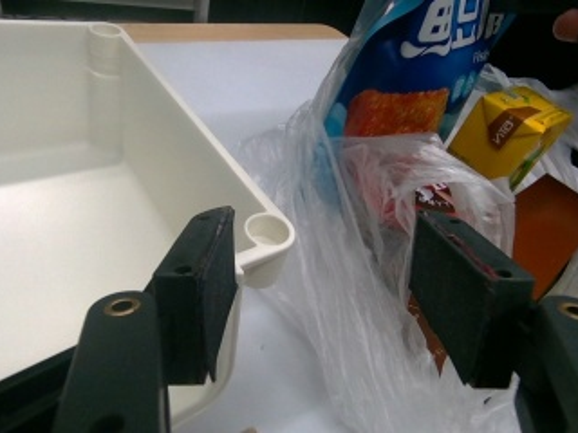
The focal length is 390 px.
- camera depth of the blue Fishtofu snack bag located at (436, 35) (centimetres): 20.2
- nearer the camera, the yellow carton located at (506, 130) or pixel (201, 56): yellow carton located at (506, 130)
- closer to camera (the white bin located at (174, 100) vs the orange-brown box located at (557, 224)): white bin
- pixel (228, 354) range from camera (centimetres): 13.9
